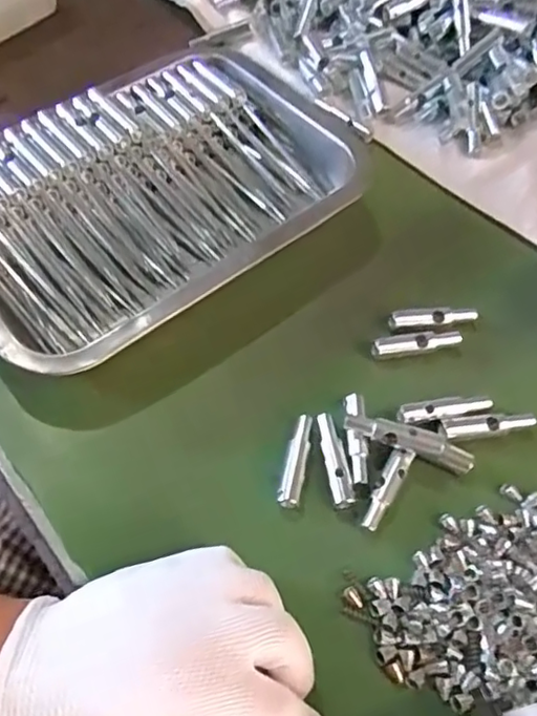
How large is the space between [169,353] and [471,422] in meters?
0.175

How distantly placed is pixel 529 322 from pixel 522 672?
202 mm

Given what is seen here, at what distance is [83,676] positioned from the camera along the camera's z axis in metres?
0.234

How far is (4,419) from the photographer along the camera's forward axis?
33.6 centimetres

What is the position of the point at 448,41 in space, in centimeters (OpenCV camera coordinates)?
(13.2, -23.4, 49.8)

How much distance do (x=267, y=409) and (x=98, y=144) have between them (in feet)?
0.655

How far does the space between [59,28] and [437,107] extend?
12.83 inches

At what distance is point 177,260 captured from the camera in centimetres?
39.7

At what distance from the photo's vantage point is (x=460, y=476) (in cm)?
33.6

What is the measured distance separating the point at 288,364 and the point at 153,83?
0.742 ft

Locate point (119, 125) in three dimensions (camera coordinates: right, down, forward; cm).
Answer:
(-9.8, -14.6, 40.5)

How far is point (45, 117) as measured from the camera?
396mm

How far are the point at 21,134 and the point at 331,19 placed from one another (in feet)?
0.881

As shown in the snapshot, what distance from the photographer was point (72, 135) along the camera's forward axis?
1.296 ft

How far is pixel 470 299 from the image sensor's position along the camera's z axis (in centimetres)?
40.0

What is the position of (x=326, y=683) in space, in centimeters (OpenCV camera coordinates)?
(2.5, 15.2, 28.0)

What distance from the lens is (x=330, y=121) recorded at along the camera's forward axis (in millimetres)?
466

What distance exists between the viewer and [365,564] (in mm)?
310
